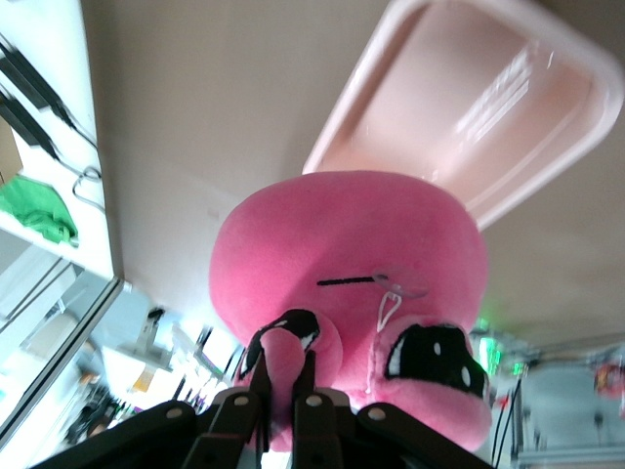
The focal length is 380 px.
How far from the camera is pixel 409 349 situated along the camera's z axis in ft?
0.607

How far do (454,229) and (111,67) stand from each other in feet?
2.270

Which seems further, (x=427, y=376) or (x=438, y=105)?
(x=438, y=105)

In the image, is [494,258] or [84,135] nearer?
[494,258]

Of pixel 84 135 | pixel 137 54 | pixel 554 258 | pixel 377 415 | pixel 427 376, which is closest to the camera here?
pixel 377 415

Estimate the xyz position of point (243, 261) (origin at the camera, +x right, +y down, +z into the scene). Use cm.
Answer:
(-4.3, 1.5, 22.8)

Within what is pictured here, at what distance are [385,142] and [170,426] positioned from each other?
0.568 metres

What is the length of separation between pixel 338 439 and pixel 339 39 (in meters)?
0.520

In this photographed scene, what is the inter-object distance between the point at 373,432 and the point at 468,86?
0.510m

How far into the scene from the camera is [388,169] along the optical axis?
64.9 cm

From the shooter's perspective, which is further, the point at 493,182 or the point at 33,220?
the point at 33,220

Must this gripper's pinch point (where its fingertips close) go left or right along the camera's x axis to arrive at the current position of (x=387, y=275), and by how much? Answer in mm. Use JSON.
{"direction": "right", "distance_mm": 51}

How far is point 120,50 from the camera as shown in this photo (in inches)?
24.73

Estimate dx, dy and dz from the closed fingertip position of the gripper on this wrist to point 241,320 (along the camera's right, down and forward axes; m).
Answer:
(-0.033, -0.009, 0.063)

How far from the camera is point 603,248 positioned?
0.638 meters

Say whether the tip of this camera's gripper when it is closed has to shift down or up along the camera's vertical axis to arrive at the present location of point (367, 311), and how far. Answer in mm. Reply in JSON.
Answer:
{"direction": "up", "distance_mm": 19}

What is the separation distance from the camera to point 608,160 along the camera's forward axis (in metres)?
0.520

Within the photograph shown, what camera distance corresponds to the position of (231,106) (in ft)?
2.123

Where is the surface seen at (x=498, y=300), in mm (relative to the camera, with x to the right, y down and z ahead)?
(405, 142, 830)

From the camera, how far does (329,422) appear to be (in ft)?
0.345

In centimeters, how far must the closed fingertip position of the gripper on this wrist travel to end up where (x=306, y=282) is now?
6.0

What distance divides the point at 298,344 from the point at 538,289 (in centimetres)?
76.5

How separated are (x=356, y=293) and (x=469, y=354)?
6.3 centimetres

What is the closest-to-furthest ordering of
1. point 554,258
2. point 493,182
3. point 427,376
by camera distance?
1. point 427,376
2. point 493,182
3. point 554,258

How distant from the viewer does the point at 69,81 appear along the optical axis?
2.358 ft

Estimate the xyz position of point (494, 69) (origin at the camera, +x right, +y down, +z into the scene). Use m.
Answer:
(0.229, -0.211, 0.477)

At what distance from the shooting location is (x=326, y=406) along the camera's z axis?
4.49 inches
